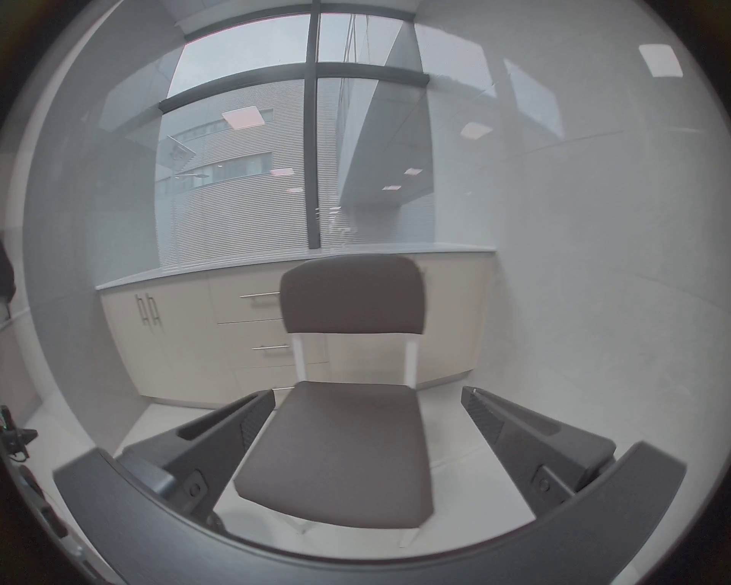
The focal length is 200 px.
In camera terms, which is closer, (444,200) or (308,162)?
(308,162)

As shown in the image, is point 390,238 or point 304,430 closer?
point 304,430

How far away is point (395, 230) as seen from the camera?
4.010 feet

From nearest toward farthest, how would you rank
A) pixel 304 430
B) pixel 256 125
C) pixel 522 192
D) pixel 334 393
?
1. pixel 304 430
2. pixel 334 393
3. pixel 522 192
4. pixel 256 125

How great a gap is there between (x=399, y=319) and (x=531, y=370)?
2.188 feet

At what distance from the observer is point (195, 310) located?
0.66m

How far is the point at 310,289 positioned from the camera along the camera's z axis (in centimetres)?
49.4

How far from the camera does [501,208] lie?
0.73 metres

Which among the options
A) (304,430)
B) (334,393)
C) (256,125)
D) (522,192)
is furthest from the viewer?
(256,125)

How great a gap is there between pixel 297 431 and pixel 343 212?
3.571ft

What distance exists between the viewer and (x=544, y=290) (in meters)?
0.57

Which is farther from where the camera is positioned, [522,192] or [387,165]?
[387,165]

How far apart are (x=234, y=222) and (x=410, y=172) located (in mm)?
1136

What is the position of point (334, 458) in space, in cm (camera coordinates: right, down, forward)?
(-6.0, 32.3, 31.3)

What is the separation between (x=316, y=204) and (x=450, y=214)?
2.601ft

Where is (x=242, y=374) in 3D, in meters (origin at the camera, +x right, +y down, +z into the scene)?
(-0.555, 0.370, 0.769)

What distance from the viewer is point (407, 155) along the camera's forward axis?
1.09 meters

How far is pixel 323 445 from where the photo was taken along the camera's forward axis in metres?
0.34

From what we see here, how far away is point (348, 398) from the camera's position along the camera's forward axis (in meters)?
0.49

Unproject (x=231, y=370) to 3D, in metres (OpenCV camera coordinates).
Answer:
(-0.605, 0.350, 0.752)

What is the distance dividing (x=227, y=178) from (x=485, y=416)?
1.41 m

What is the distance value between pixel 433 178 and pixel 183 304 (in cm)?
156.4

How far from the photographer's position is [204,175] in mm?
876
